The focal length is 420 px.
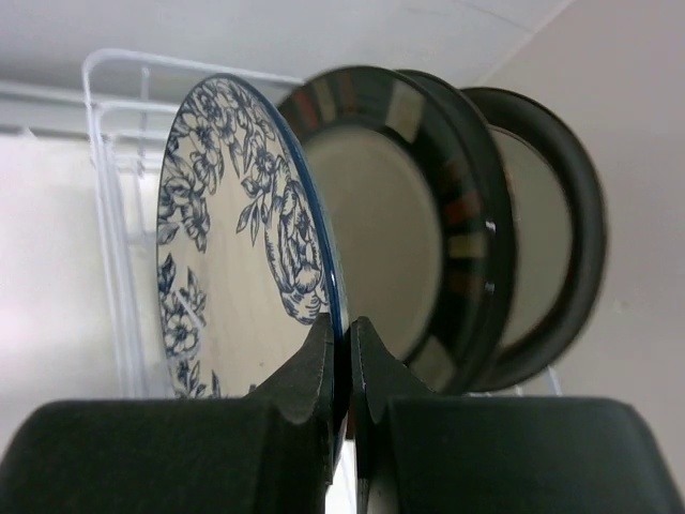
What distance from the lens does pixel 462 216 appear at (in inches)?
8.08

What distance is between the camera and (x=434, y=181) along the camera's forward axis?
21.6cm

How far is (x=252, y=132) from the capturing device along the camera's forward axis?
18.2cm

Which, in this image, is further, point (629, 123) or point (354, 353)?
point (629, 123)

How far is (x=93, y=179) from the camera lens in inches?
12.59

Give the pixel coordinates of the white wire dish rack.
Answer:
[107, 214]

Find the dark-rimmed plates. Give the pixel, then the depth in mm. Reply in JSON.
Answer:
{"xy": [412, 230], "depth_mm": 228}

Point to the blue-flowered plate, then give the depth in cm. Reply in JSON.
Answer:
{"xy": [241, 252], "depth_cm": 20.7}

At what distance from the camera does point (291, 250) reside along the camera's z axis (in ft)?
0.557

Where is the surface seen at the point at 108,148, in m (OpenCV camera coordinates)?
(-0.190, -0.090, 0.328)

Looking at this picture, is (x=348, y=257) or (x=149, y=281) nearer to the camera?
(x=348, y=257)

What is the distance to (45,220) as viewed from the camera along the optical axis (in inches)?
11.67

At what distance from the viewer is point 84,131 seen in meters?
0.327

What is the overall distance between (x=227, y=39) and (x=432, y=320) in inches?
11.48

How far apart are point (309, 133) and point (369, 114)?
52mm

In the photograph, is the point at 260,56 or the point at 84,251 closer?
the point at 84,251

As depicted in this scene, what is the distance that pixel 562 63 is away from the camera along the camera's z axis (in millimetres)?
404

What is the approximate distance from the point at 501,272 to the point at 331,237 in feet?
0.330

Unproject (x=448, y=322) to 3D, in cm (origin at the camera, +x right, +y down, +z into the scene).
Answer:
(5.0, 3.0, 21.2)

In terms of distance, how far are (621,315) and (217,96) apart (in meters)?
0.374
